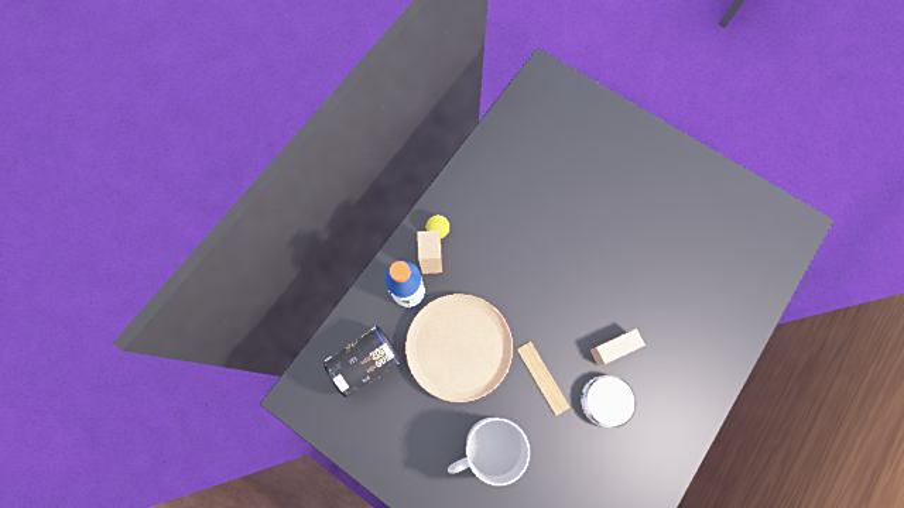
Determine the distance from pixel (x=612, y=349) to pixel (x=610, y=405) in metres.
0.092

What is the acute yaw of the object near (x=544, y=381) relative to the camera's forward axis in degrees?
27

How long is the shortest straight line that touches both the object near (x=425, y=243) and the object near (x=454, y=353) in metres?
0.049

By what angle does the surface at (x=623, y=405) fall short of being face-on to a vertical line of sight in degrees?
0

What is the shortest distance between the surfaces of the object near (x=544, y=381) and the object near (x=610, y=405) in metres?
0.020

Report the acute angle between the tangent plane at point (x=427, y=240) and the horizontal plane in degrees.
0

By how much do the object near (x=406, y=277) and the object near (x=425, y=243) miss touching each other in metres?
0.014

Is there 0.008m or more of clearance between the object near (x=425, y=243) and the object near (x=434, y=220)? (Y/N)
Y

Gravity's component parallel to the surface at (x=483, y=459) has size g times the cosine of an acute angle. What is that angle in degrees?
90

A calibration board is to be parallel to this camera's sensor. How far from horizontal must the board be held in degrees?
16

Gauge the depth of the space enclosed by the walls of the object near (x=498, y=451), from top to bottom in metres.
0.090

